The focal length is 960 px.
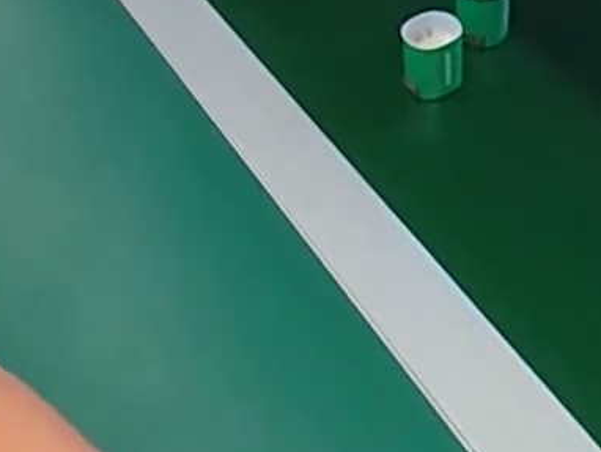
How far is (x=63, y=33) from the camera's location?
699 millimetres

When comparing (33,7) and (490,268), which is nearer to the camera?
(490,268)

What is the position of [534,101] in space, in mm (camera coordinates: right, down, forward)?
(130, -69, 523)

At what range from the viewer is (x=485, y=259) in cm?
52.6

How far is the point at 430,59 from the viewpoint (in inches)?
18.84

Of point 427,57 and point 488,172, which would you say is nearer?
point 427,57

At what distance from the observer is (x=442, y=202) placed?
528 mm

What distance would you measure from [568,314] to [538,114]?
111mm

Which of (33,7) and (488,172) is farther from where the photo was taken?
(33,7)

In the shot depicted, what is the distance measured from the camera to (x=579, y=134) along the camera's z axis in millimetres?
516

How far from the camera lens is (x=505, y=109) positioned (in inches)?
20.77

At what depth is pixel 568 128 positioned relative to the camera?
51.8 centimetres

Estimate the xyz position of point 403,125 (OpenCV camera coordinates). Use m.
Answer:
(0.059, -0.057, 0.538)

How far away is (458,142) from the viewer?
0.53m

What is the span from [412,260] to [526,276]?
0.373 feet

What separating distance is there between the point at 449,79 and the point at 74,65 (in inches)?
13.35

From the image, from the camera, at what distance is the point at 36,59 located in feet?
2.39

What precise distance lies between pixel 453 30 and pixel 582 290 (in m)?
0.15

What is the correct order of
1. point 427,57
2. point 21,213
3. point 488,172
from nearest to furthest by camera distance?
1. point 427,57
2. point 488,172
3. point 21,213

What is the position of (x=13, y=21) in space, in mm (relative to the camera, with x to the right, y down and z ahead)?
(-209, -150, 707)

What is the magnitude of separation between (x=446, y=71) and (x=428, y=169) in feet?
0.23

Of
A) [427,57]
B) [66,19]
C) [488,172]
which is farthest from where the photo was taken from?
[66,19]

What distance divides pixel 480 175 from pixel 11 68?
0.40 meters
